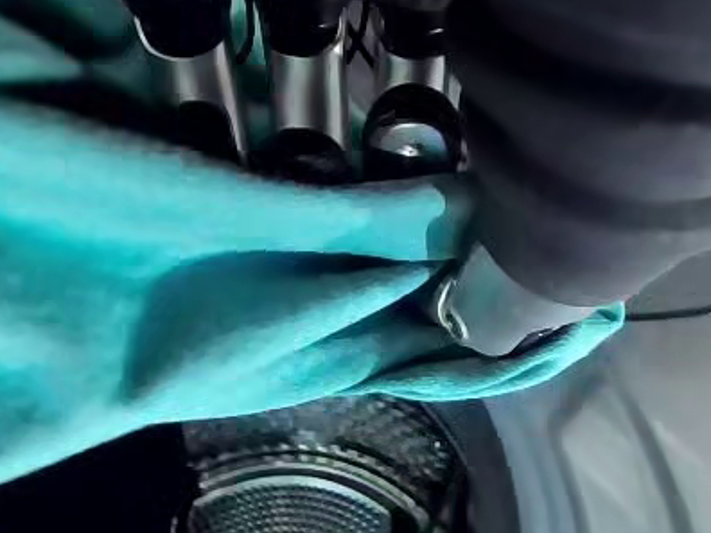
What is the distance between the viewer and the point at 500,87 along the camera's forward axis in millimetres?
66

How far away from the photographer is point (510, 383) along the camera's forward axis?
111 mm

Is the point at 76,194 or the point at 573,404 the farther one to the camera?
the point at 573,404

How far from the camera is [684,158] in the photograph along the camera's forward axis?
5.8 centimetres

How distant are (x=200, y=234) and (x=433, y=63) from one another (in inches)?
1.82

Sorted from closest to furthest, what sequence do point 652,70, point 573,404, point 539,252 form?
point 652,70
point 539,252
point 573,404

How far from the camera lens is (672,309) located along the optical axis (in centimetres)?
25.5

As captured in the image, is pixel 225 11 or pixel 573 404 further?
pixel 573 404

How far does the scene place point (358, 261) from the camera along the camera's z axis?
0.09 meters

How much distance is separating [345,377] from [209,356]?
0.03 metres

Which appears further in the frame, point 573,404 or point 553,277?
point 573,404

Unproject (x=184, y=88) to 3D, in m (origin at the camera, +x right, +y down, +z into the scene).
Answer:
(-0.027, -0.029, 0.091)

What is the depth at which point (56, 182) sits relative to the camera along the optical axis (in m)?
0.09

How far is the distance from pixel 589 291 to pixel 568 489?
219mm

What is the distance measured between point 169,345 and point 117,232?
20mm

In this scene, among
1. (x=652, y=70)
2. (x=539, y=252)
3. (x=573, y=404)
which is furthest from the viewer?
(x=573, y=404)

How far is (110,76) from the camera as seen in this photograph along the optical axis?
0.309ft

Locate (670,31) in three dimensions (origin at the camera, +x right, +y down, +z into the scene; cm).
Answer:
(3.2, -2.4, 5.2)

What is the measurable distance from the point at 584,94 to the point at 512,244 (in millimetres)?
26

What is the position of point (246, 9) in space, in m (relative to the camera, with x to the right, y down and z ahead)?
(-0.017, -0.041, 0.090)

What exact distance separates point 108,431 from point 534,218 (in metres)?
0.07

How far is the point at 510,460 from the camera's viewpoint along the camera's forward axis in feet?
0.90

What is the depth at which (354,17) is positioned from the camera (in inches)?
3.44
